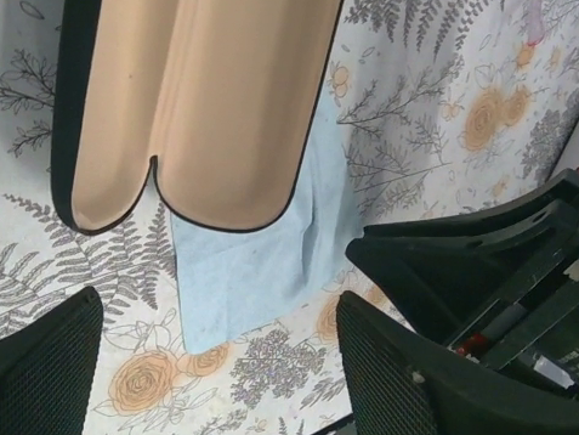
- d(the surface at (318,418), the surface at (175,167)): 25.7 centimetres
- estimated depth of the surface at (175,167): 22.6 centimetres
- which nearer the surface at (180,114) vs the surface at (92,357): The surface at (92,357)
